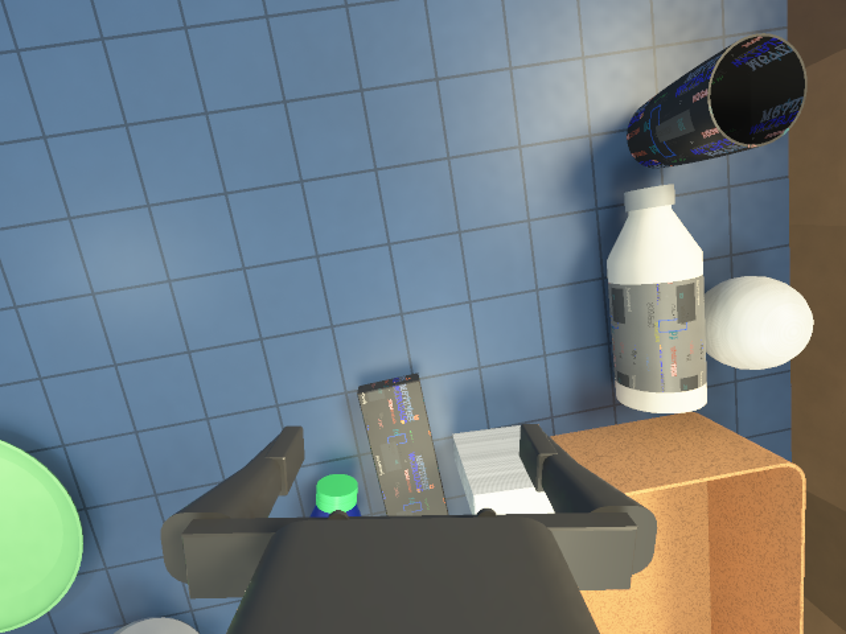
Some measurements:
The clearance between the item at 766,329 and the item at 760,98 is 8.8cm.
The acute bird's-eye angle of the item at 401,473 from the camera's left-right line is 78 deg.
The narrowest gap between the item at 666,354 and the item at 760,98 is 1.5cm.
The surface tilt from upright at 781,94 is 1 deg.
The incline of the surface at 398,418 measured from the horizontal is 0 deg.
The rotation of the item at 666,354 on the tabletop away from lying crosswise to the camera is 81 deg.
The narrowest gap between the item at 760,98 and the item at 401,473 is 22.6cm.
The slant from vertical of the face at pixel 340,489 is 1 deg.
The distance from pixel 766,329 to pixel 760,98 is 14.3cm.
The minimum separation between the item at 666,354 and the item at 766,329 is 0.4cm.
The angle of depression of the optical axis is 80 deg.
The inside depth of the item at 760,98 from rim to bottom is 8.1cm.
